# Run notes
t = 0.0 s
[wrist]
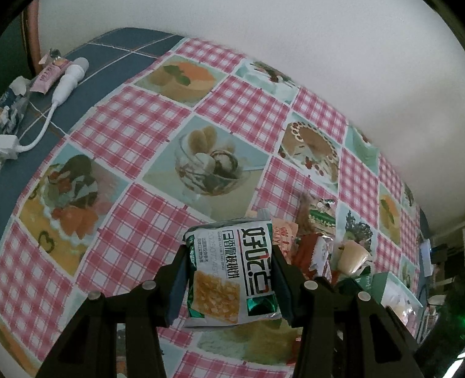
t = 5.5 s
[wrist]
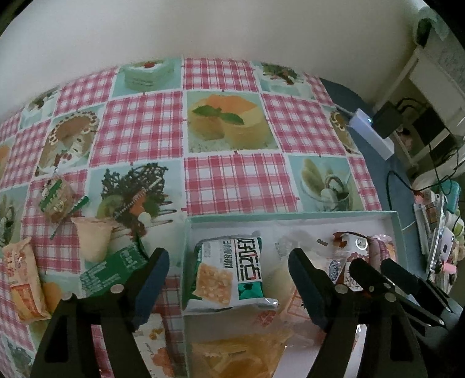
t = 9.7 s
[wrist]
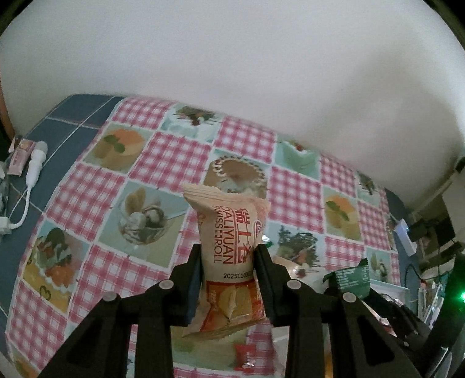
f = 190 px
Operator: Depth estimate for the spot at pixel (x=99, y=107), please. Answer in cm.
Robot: About 37.9 cm.
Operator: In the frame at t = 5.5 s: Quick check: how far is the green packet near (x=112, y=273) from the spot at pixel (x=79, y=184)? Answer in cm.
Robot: About 12.3 cm.
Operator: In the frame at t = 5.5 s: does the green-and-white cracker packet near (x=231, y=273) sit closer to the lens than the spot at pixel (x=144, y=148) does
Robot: Yes.
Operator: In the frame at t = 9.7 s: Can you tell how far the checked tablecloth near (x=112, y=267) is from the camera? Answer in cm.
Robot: About 19.9 cm.
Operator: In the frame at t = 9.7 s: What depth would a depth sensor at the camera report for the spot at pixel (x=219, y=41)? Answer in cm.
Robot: About 31.2 cm.
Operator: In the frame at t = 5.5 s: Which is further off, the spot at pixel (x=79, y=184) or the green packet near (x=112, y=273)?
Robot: The spot at pixel (x=79, y=184).
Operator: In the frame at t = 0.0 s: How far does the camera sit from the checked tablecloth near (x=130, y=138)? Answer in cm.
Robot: About 19.5 cm.
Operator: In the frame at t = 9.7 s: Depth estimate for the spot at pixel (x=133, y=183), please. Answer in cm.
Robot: About 28.2 cm.
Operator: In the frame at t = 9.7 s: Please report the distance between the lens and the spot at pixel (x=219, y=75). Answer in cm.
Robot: About 37.1 cm.
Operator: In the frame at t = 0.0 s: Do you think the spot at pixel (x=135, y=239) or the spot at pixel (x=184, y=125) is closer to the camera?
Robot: The spot at pixel (x=135, y=239).
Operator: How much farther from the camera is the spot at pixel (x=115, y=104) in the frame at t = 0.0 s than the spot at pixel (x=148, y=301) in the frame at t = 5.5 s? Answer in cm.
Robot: 13.7 cm.
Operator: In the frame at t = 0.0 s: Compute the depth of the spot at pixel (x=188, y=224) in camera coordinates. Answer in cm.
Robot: About 17.6 cm.
